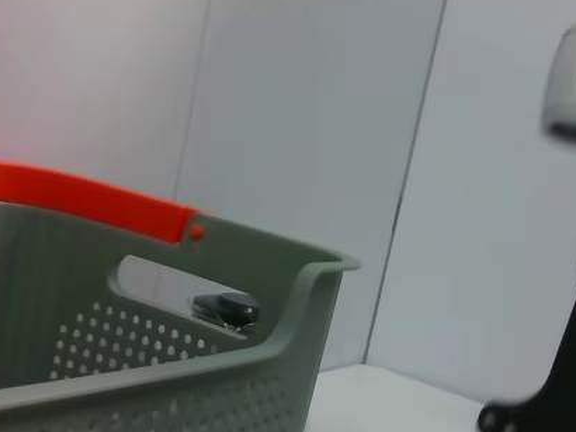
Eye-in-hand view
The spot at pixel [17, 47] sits 55 centimetres from the camera.
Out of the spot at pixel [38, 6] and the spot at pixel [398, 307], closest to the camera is the spot at pixel [38, 6].
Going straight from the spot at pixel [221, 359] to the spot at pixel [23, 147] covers 29 centimetres.
